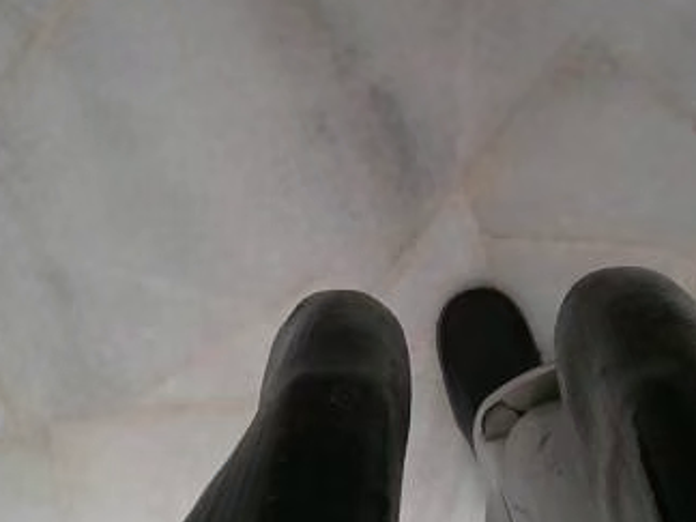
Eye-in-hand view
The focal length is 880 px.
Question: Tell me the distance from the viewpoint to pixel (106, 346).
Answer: Approximately 66.6cm.

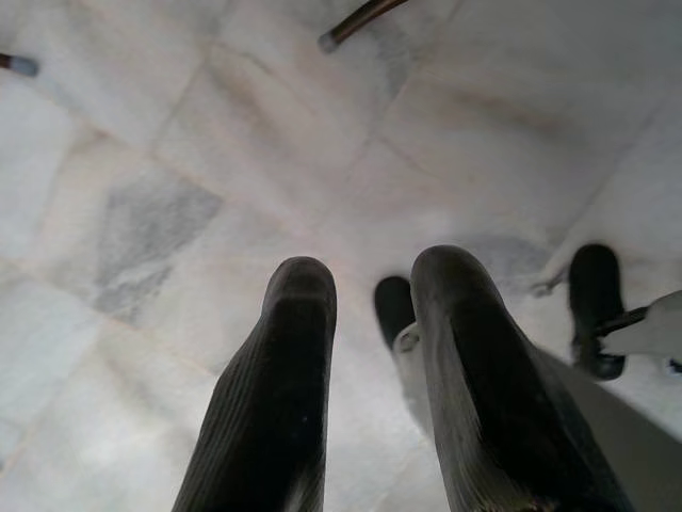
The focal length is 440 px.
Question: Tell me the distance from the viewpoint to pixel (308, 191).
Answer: Approximately 65.4cm.

